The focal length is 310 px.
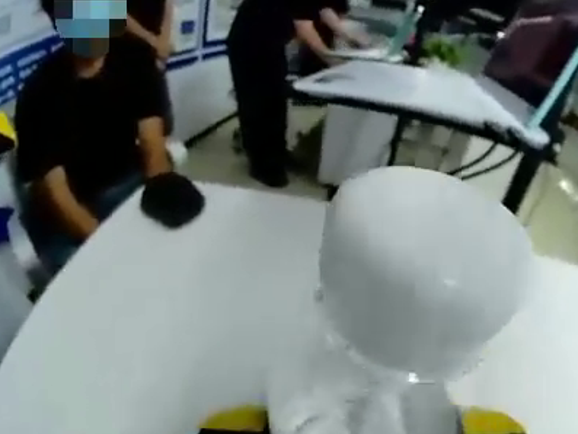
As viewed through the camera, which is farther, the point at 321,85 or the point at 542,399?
the point at 321,85

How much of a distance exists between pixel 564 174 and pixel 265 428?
4230mm

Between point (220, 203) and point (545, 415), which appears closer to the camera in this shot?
point (545, 415)

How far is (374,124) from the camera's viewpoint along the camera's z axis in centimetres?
147.3

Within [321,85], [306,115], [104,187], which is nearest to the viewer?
[321,85]

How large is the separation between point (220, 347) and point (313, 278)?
0.337 ft

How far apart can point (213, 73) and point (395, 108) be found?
2.660 meters

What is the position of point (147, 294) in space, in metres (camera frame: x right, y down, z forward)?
(-0.130, 0.063, 0.252)

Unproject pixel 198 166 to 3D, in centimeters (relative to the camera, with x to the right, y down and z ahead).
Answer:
(-68.0, -38.5, 222.7)

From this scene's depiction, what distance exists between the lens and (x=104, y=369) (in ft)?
0.622

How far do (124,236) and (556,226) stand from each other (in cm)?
267.4

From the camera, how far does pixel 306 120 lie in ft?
10.148

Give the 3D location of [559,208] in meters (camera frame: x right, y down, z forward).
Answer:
(2.378, -0.193, 1.997)

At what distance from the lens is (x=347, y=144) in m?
1.633

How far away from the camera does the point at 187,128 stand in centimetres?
247.6

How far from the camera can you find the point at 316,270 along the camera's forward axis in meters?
0.277

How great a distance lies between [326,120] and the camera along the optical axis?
166.8 cm

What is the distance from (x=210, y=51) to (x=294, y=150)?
1192mm

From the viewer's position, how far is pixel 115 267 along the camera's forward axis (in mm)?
280

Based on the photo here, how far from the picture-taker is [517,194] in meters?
0.395

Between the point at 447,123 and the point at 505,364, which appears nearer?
the point at 505,364

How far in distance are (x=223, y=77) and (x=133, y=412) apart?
2.933 metres

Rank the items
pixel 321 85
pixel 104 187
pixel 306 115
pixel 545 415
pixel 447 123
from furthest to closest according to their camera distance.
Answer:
pixel 306 115 → pixel 104 187 → pixel 321 85 → pixel 447 123 → pixel 545 415
